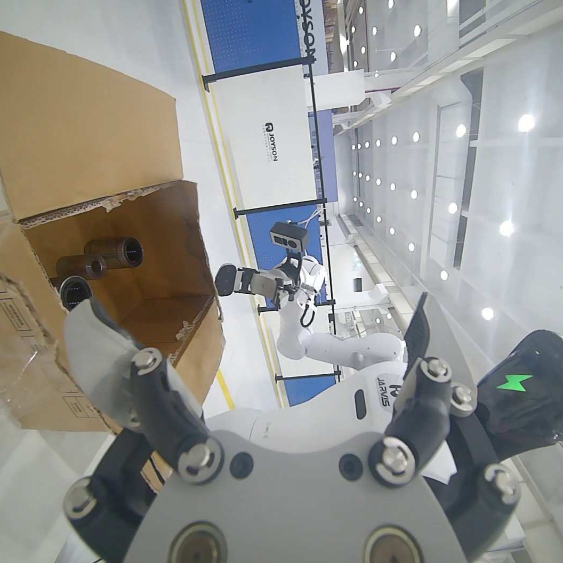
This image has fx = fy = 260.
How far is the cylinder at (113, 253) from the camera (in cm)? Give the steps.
Actual span: about 4.8 cm
Endpoints: (112, 238), (114, 268)
Apparent span = sqrt((114 - 112)^2 + (268 - 238)^2) = 30 px
Depth = focal length * actual span / apparent span = 260 * 4.8 / 30 = 41.6 cm
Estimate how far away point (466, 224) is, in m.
5.51
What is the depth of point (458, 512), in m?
0.06
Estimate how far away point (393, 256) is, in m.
8.03
